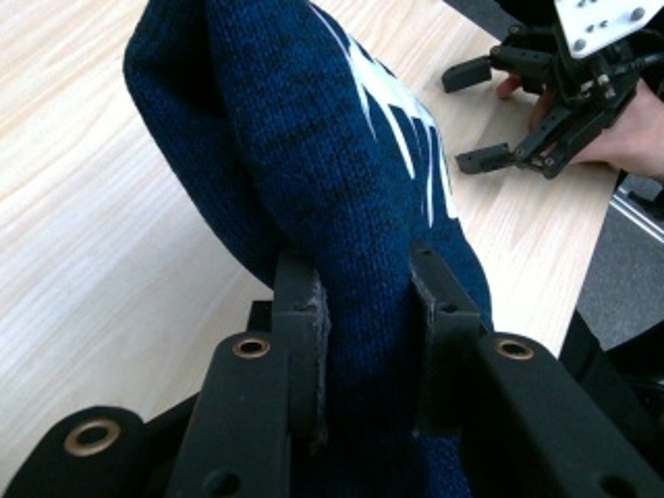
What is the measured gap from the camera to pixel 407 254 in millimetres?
92

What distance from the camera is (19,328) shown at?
0.244 metres

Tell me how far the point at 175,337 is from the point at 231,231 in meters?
0.186

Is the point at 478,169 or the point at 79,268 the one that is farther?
the point at 478,169

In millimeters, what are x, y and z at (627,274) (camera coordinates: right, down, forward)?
(854, 75, 1325)

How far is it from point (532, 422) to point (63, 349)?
262 mm

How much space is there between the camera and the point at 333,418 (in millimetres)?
90

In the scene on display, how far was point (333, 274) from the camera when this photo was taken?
3.43 inches

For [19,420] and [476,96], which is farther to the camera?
[476,96]

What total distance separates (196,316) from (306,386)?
0.695 ft

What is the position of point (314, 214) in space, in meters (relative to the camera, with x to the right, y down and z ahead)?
(-0.003, -0.007, 0.087)

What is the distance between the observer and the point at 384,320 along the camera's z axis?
0.086m

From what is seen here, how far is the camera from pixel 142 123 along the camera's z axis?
12.20 inches

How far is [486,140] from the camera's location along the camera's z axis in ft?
1.317

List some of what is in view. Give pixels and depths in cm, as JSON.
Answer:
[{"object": "knit fabric", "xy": [333, 156], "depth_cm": 8.6}]

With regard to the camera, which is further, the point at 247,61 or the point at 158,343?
the point at 158,343

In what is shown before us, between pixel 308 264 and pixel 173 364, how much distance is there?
0.661 ft

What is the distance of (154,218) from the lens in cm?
28.8
